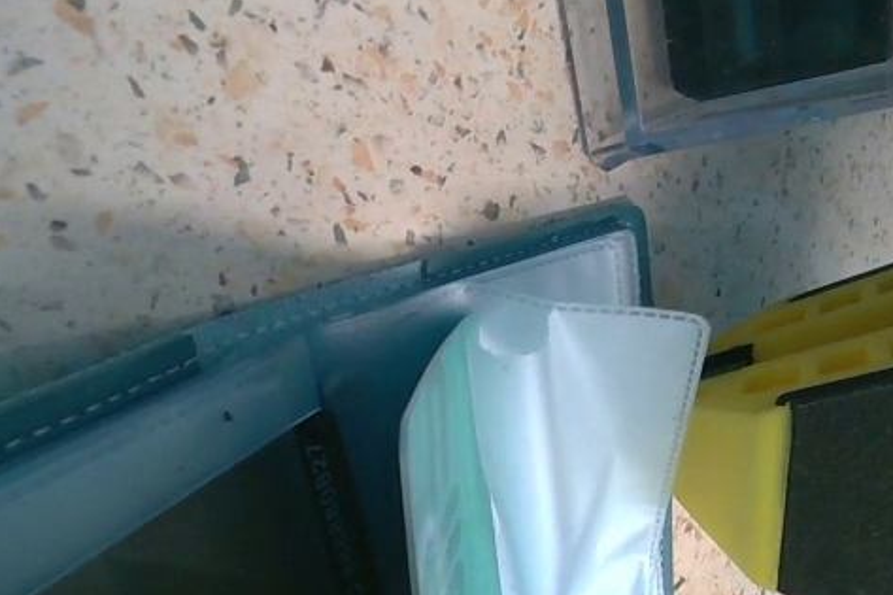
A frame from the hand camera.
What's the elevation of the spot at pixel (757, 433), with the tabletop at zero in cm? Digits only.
3.7
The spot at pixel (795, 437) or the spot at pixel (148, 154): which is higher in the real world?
spot at pixel (795, 437)
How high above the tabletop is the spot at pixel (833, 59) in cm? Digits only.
3.1
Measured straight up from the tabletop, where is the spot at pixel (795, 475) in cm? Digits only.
4.2
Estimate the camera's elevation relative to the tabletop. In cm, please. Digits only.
9.3
